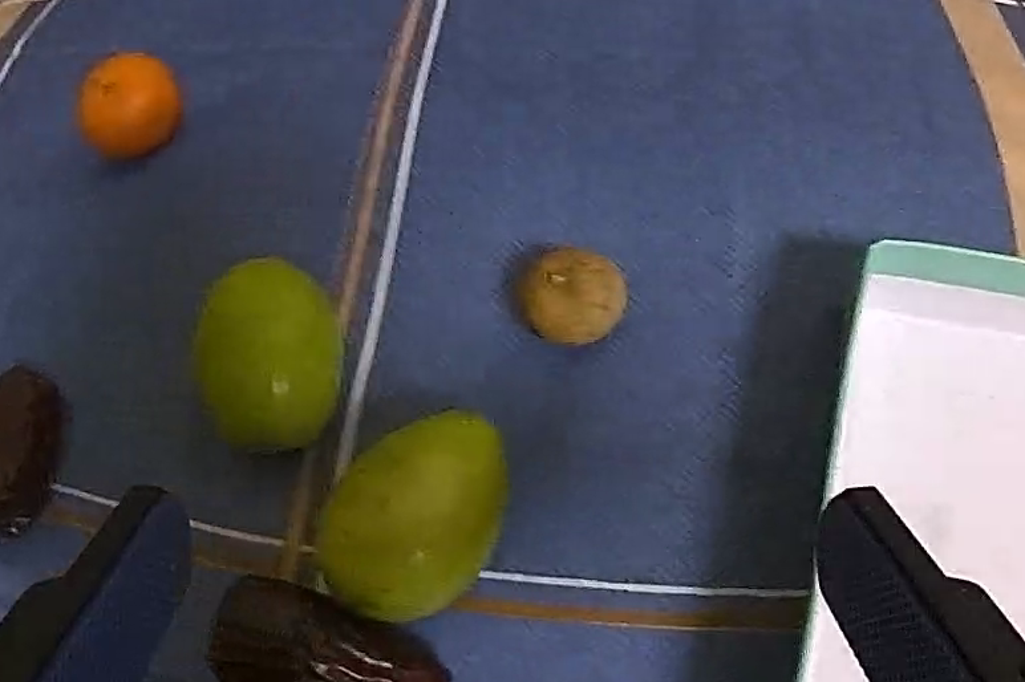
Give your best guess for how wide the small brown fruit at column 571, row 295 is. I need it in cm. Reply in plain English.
The physical width of the small brown fruit at column 571, row 295 comes out to 2.8 cm.

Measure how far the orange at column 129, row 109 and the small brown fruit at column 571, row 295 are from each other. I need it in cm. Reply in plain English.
The real-world distance between the orange at column 129, row 109 and the small brown fruit at column 571, row 295 is approximately 16.7 cm.

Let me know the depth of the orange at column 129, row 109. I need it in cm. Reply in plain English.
The orange at column 129, row 109 is at a depth of 25.7 cm.

